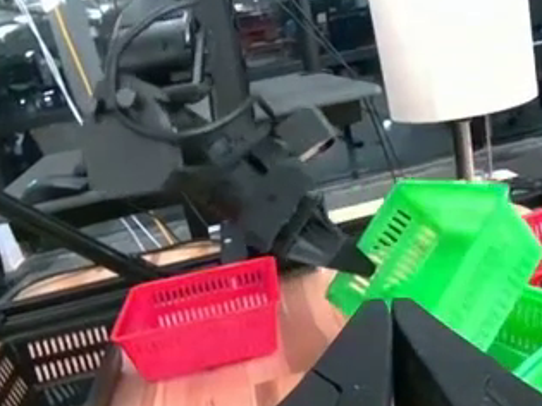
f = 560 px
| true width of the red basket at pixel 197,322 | 146mm |
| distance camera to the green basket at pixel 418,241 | 417mm |
